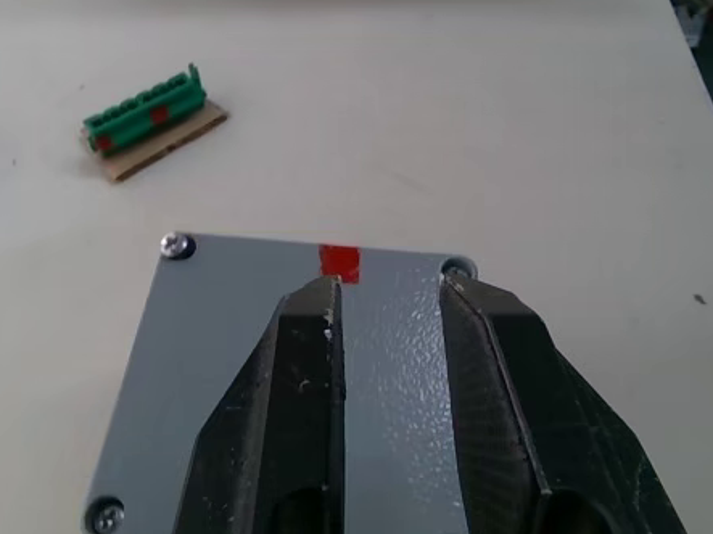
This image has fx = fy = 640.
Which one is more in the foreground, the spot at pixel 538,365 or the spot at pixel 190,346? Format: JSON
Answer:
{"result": "spot at pixel 538,365"}
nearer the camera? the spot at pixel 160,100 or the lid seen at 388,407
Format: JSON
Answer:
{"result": "lid seen at 388,407"}
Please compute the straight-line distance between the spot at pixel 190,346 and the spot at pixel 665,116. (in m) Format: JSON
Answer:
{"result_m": 0.211}
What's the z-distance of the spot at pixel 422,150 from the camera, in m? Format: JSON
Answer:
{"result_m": 0.241}
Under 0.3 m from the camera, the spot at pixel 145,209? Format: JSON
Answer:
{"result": true}
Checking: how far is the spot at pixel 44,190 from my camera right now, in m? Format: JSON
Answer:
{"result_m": 0.229}
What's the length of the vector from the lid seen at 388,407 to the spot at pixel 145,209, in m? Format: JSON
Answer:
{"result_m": 0.134}
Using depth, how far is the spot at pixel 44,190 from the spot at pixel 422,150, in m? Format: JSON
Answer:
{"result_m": 0.142}
